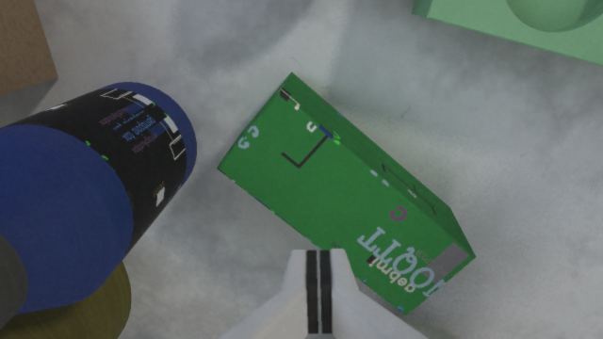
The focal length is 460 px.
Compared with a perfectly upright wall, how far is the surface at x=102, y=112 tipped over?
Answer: 0 deg
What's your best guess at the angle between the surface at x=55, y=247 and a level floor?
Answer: 59 deg
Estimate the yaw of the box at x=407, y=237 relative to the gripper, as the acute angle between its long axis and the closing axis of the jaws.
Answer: 42 deg
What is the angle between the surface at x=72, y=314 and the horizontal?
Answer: 90 deg
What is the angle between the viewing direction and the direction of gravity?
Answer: 21 deg
